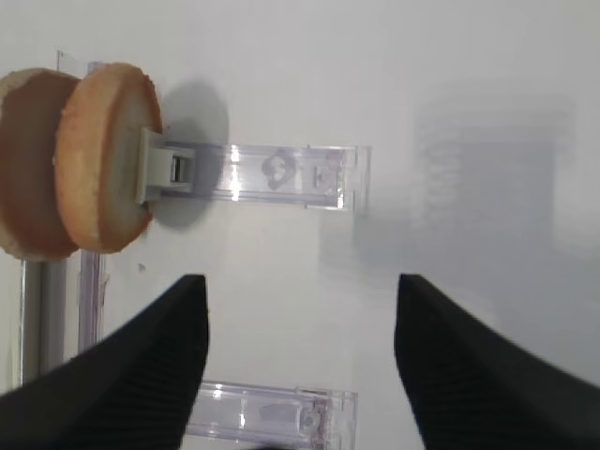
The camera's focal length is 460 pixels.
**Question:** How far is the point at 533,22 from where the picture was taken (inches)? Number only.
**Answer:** 10.0

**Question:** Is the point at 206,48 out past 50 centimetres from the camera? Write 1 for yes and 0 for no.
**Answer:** 0

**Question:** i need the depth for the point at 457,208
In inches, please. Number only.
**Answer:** 10.4

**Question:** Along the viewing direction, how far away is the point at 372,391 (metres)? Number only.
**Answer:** 0.277

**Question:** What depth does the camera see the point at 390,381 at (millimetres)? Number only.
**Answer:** 276

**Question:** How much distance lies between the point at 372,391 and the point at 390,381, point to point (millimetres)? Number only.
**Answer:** 13

